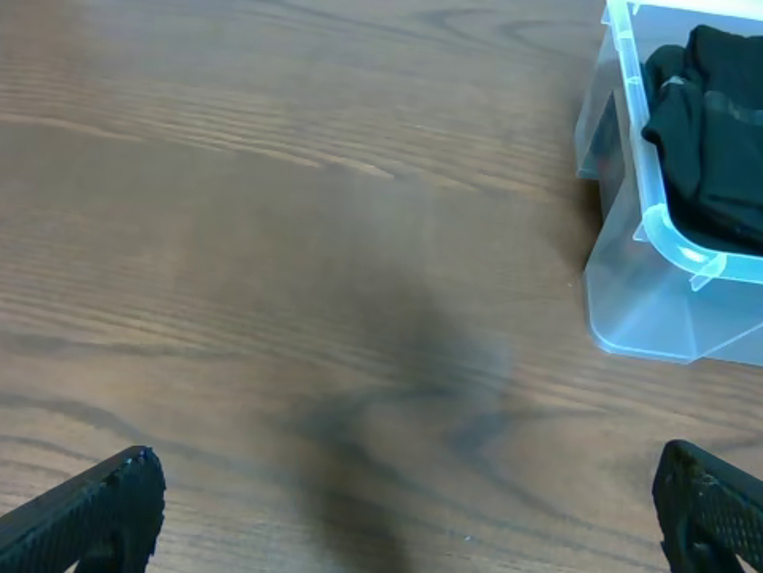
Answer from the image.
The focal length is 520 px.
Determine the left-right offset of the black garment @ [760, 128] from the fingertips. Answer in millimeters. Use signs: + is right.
210
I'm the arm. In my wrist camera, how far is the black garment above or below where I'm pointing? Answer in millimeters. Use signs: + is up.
25
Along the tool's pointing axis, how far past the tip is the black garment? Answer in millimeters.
236
